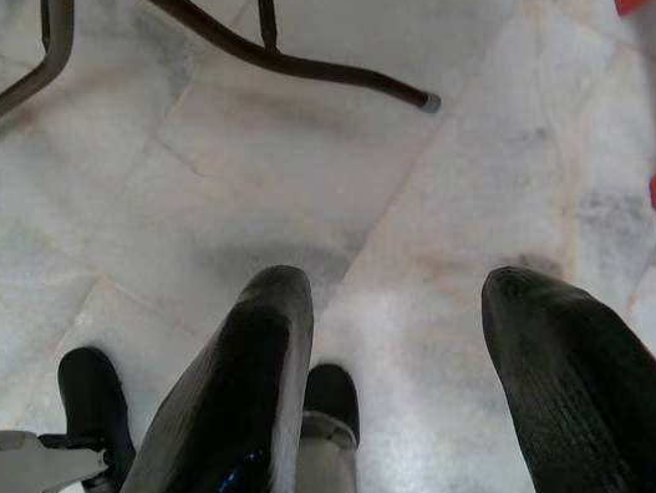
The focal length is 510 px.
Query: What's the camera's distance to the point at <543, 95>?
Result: It's roughly 68.7 centimetres from the lens.
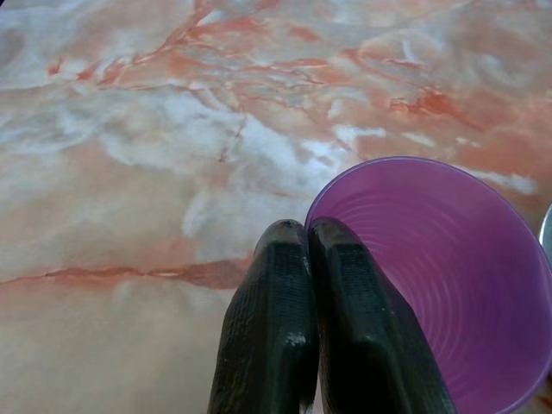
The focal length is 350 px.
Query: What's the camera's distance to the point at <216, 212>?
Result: It's roughly 19.8 centimetres from the lens.
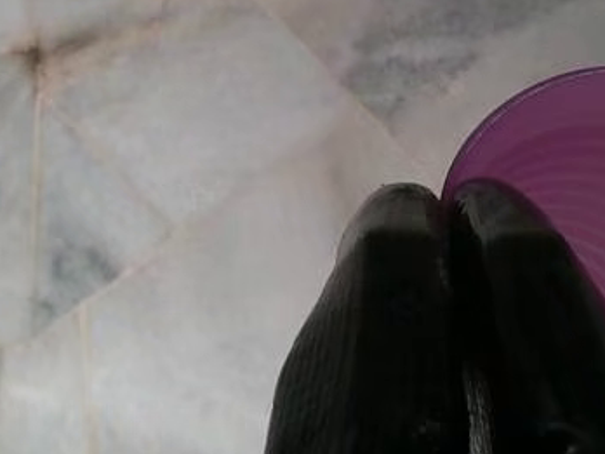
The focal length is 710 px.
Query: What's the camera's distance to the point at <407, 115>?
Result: It's roughly 69.2 centimetres from the lens.
